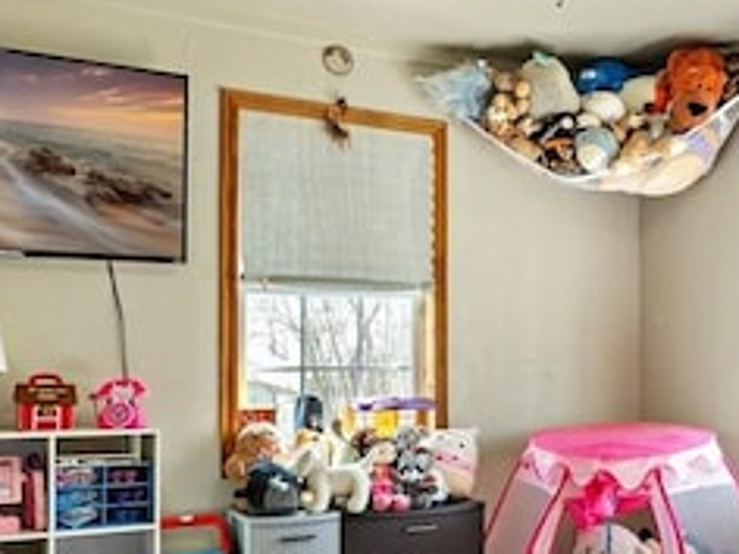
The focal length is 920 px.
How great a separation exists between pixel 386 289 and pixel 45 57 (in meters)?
1.52

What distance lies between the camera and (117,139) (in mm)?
3558

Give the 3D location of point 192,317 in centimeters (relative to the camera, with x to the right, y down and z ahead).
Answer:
(-66, 17, 369)

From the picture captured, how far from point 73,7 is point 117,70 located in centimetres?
32

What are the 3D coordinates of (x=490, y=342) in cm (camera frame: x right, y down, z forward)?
(57, 31, 417)

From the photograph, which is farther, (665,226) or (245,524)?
(665,226)

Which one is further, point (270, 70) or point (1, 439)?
point (270, 70)

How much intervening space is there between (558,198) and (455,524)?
5.47 feet

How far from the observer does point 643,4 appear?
140 inches

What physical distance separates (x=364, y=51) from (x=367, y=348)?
4.15 feet

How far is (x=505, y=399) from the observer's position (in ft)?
13.7

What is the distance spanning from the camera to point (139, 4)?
374 centimetres

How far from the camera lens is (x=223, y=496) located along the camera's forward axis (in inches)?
144

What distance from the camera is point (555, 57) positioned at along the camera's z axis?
4.15 meters

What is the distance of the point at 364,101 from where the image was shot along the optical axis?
13.3 ft

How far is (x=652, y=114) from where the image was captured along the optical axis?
12.9 ft

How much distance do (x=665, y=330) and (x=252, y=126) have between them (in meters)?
2.11

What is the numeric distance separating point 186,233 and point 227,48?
2.50 feet

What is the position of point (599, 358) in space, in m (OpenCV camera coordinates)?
(1.14, 0.41, 4.37)

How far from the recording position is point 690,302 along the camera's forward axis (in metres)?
4.13
